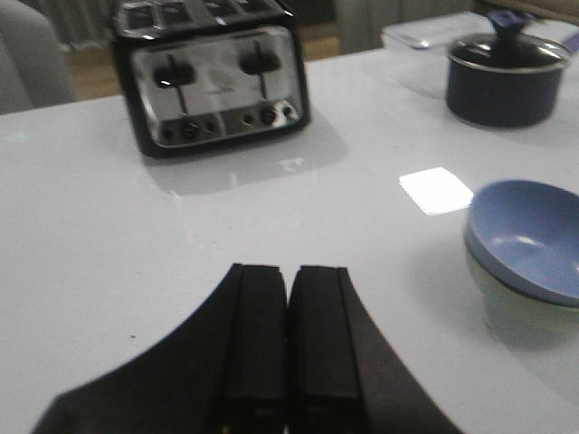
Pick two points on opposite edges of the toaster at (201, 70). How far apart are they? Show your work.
Actual span ~ 24.7 cm
Edge pixels: (119, 82), (303, 57)
Span in pixels = sqrt((303 - 119)**2 + (82 - 57)**2) = 186 px
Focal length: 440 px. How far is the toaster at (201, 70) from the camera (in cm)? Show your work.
Distance from the camera = focal length * actual span / span in pixels = 440 * 24.7 / 186 = 58.4 cm
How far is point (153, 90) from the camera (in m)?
0.588
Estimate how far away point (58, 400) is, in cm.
6.4
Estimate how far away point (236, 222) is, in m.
0.526
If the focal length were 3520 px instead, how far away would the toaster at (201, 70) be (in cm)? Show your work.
Distance from the camera = focal length * actual span / span in pixels = 3520 * 24.7 / 186 = 467.4 cm
